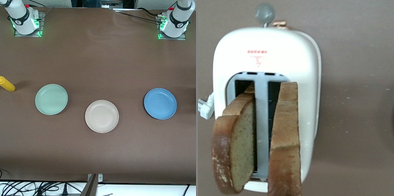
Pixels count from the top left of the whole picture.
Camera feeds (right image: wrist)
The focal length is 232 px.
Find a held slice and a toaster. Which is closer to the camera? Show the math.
Held slice: pixel (285, 152), depth ≈ 13.3 cm
Toaster: pixel (303, 92), depth ≈ 28.1 cm
Compare the depths: 13.3 < 28.1
Closer: held slice
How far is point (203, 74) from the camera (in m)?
0.449
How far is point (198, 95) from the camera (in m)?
0.464
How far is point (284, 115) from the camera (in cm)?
17.0
